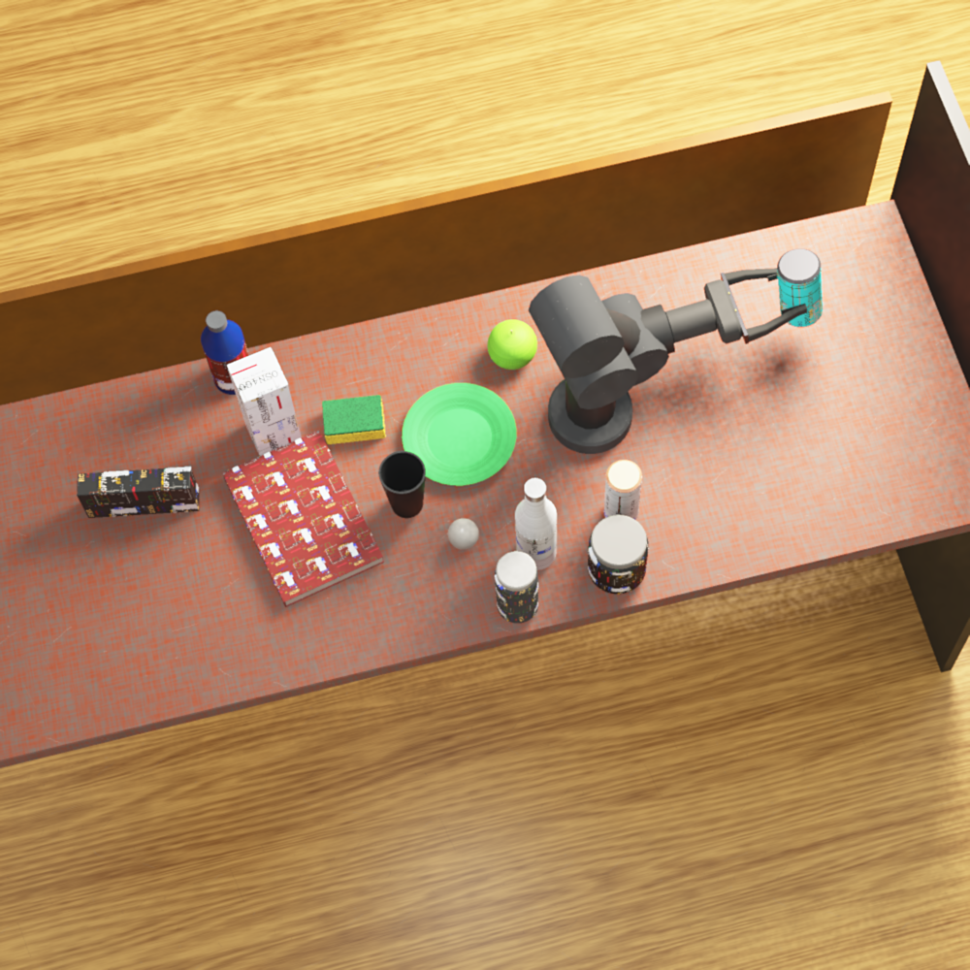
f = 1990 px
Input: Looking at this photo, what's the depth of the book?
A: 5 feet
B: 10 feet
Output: B
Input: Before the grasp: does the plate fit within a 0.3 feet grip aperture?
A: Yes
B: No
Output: B
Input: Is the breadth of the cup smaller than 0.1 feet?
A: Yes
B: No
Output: B
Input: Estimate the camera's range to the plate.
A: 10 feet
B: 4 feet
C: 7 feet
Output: A
